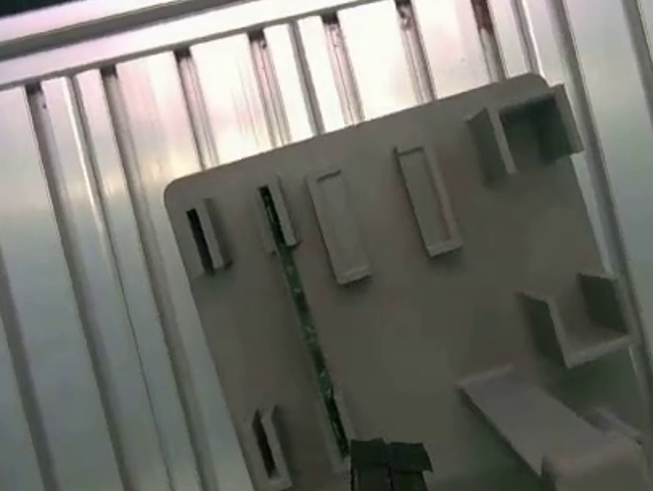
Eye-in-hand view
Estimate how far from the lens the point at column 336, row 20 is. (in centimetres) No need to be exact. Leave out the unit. 34
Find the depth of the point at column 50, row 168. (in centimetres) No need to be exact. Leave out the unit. 34
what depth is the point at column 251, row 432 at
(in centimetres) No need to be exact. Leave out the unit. 31
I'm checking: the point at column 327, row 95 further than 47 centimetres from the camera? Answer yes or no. No
